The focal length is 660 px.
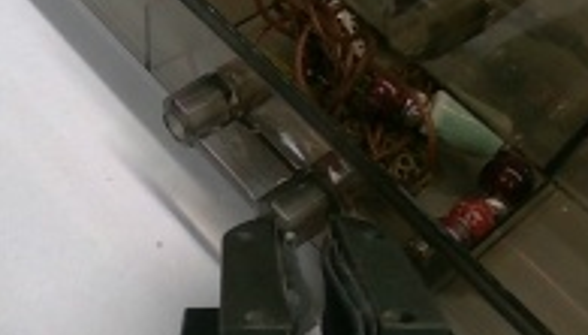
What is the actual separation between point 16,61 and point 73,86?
14 mm

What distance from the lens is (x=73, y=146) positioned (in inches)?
5.17

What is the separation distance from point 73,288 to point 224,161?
0.037m

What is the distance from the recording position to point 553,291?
0.115 metres

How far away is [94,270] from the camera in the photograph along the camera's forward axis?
117 millimetres

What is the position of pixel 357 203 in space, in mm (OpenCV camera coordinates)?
(9, 5, 91)

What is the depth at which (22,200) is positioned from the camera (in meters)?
0.123

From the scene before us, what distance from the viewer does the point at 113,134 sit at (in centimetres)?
13.4

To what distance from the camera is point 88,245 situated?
12.0 centimetres

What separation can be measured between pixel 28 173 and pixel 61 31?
1.48 inches

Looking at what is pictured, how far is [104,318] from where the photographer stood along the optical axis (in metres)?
0.113

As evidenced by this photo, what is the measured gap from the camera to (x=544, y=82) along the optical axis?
0.088m

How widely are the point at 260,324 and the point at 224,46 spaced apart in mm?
42

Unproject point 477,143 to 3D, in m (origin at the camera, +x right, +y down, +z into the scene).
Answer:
(0.035, -0.004, 0.130)

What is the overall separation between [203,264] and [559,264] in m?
0.064

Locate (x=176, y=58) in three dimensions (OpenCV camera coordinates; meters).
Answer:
(-0.020, -0.018, 0.113)

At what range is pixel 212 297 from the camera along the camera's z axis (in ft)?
0.387
